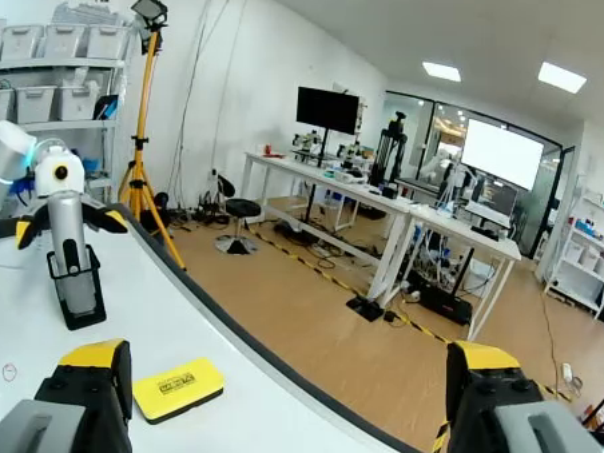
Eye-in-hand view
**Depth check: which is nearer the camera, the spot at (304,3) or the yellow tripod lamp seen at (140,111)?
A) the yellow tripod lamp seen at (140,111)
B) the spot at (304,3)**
A

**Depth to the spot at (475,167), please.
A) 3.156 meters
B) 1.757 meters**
B

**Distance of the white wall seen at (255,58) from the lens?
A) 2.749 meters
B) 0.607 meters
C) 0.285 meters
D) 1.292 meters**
A

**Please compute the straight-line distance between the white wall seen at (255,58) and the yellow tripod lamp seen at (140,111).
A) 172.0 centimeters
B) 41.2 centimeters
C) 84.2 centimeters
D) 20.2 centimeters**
A

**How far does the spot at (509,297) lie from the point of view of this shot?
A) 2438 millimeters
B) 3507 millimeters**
A

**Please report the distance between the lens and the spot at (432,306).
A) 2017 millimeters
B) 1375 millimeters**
A

